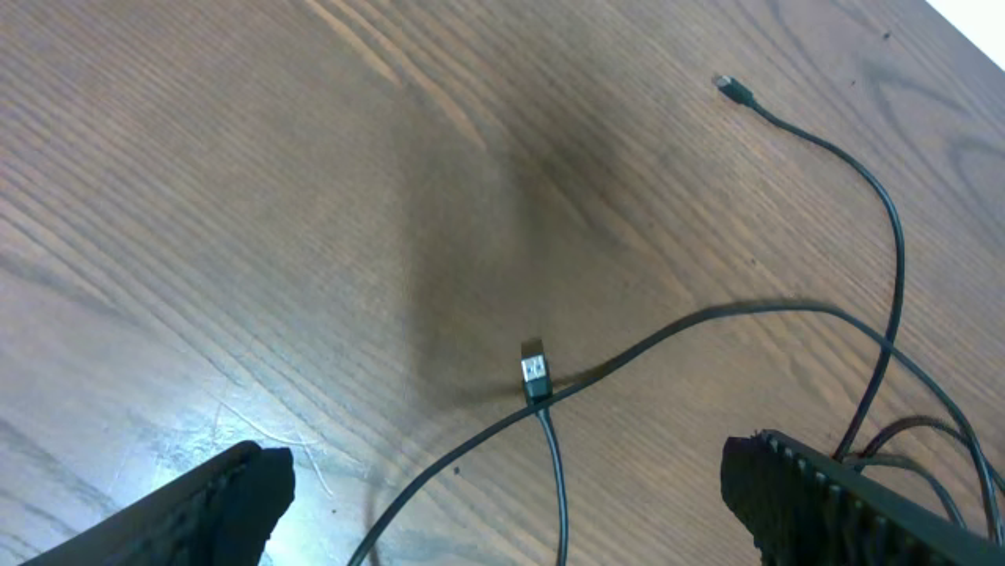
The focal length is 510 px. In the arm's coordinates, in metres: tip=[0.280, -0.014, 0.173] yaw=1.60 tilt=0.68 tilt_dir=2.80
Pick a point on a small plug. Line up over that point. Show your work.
Small plug: pixel (738, 93)
Where the gripper would land: (407, 403)
Gap right in the image ~ 0.218 m
Gap up in the image ~ 0.208 m
Image right, in the arm's axes = (cos(yaw), sin(yaw)) = (cos(1.60), sin(1.60)) = (-0.029, 1.000)
Image up, in the arm's axes = (-sin(yaw), cos(yaw)) = (-1.000, -0.029)
Move = gap right * image right + gap up * image up = 0.218 * (-0.029, 1.000) + 0.208 * (-1.000, -0.029) = (-0.214, 0.212) m
New position = tip + move = (0.280, -0.014) + (-0.214, 0.212) = (0.066, 0.198) m
Length of the move = sqrt((-0.214)**2 + 0.212**2) = 0.301 m
Lined up already (within 0.02 m)? 0.301 >= 0.02, so no
